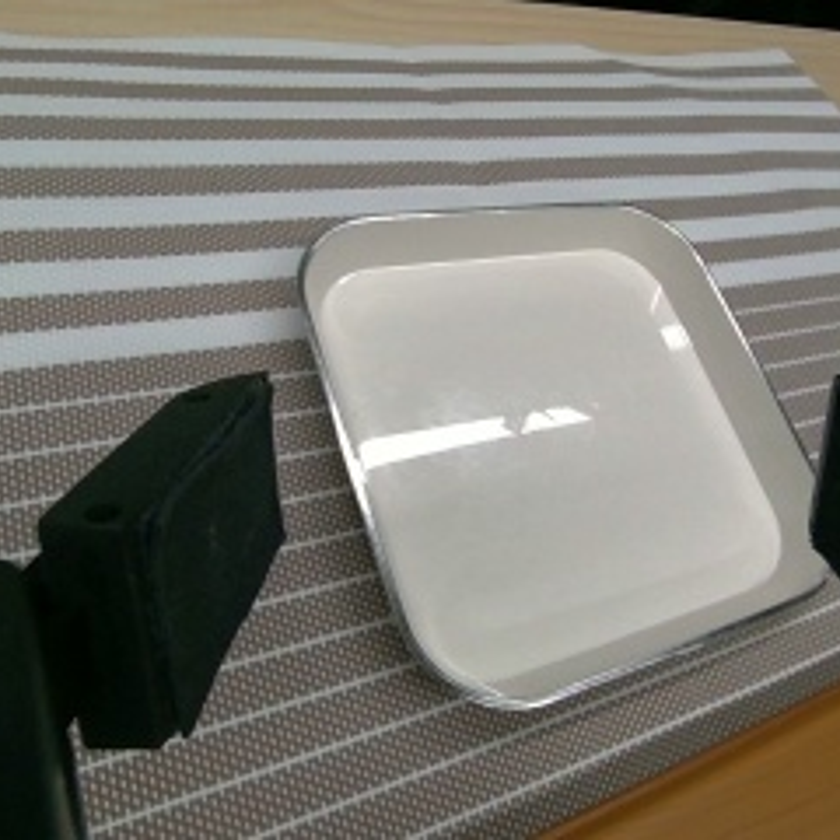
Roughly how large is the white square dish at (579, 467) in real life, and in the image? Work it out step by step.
Real size ≈ 15.2 cm
Opposite edges: (475, 210), (647, 658)
Apparent size = √((647 - 475)² + (658 - 210)²) = 480 px
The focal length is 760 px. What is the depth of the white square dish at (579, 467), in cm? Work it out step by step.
Distance from the camera = focal length · real size / apparent size = 760 · 15.2 / 480 = 24.1 cm
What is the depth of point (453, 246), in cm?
25.6
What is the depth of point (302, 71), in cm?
28.2
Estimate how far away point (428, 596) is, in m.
0.203
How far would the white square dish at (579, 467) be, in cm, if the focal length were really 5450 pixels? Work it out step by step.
Distance from the camera = focal length · real size / apparent size = 5450 · 15.2 / 480 = 172.6 cm
